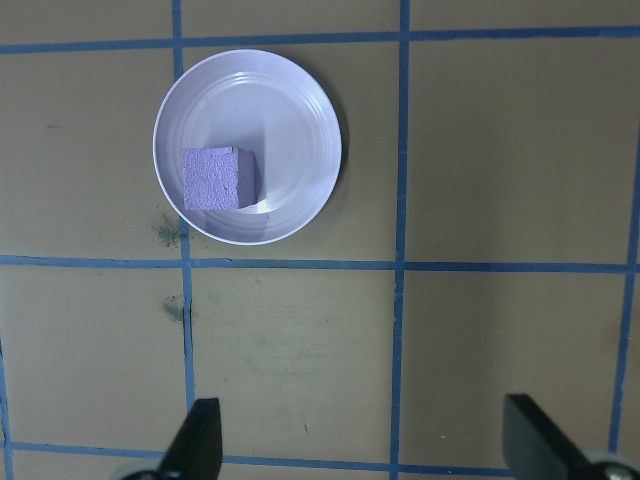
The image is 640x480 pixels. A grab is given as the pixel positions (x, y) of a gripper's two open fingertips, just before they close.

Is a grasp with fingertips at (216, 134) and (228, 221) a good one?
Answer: Yes

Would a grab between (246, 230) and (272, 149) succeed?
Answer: No

